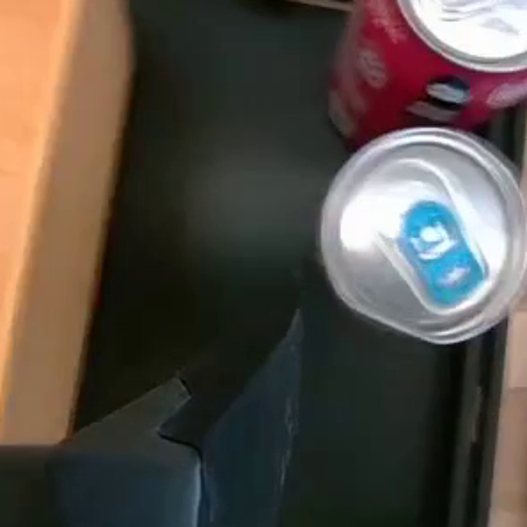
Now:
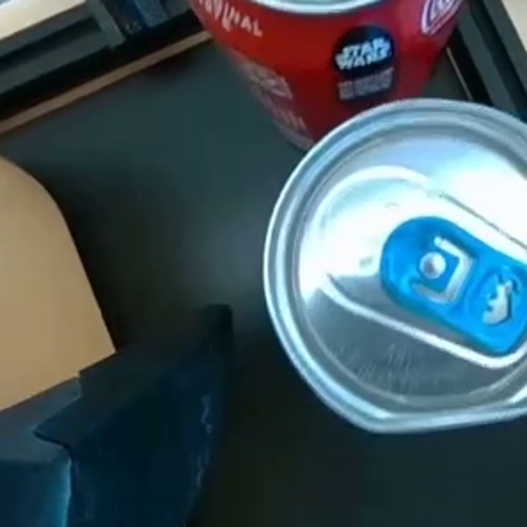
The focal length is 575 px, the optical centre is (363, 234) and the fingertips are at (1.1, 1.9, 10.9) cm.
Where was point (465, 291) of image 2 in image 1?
[438, 260]
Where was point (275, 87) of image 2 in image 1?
[372, 77]
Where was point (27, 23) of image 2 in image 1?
out of view
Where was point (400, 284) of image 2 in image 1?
[405, 235]
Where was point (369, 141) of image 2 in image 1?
[435, 146]
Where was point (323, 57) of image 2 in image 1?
[423, 81]
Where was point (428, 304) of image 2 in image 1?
[415, 255]
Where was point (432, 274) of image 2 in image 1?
[426, 238]
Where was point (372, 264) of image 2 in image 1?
[398, 215]
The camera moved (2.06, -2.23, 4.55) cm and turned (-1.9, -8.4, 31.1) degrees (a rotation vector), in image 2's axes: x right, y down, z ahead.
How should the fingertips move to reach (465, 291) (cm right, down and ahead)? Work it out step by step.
In image 1: (438, 260)
Lens distortion: small
Corrected for the turn = (438, 260) rotated by (1.9, 8.4, -31.1) degrees = (520, 176)
Parallax in y = 176 - 291 = -115 px
Pixels from centre = 176 - 234 = -58 px
Depth = (focal length * move down - pixels from centre * move ahead) / parallax = (575 * (-2.23) - (-58) * 4.55) / (-115) = (-1282.25 - (-263.9)) / (-115) = -1018.35 / (-115) = 8.9 cm
Right of the camera = (x - centre x) * depth / focal length = (465 - 363) * 8.9 / 575 = 1.6 cm
Down from the camera = (y - centre y) * depth / focal length = (291 - 234) * 8.9 / 575 = 0.9 cm
Offset = (right, down, depth) - fingertips = (1.6, 0.9, 8.9) - (1.1, 1.9, 10.9) = (0.5, -1.0, -2.0) cm
Is that point where the fingertips would close? maybe
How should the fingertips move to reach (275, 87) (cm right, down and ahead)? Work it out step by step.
In image 1: (372, 77)
Lens distortion: small
Corrected for the turn = (372, 77) rotated by (1.9, 8.4, -31.1) degrees = (364, 53)
Parallax in x = 364 - 275 = 89 px
Pixels from centre = 364 - 363 = 1 px
Depth = (focal length * move right - pixels from centre * move ahead) / parallax = (575 * 2.06 - 1 * 4.55) / 89 = (1184.5 - 4.55) / 89 = 1179.95 / 89 = 13.3 cm
Right of the camera = (x - centre x) * depth / focal length = (275 - 363) * 13.3 / 575 = -2.0 cm
Down from the camera = (y - centre y) * depth / focal length = (87 - 234) * 13.3 / 575 = -3.4 cm
Offset = (right, down, depth) - fingertips = (-2.0, -3.4, 13.3) - (1.1, 1.9, 10.9) = (-3.1, -5.3, 2.4) cm
Is that point where the fingertips would close? no
